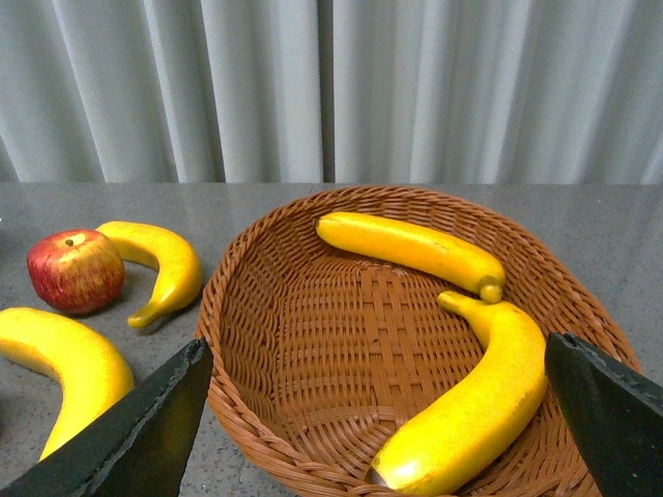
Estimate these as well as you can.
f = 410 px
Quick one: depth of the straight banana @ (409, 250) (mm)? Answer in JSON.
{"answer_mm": 378}
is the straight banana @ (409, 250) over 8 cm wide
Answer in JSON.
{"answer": false}
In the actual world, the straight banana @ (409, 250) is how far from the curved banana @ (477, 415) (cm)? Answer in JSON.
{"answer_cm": 18.5}
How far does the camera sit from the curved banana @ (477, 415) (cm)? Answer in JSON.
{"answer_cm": 21.6}
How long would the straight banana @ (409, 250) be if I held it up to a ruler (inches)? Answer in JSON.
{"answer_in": 6.9}
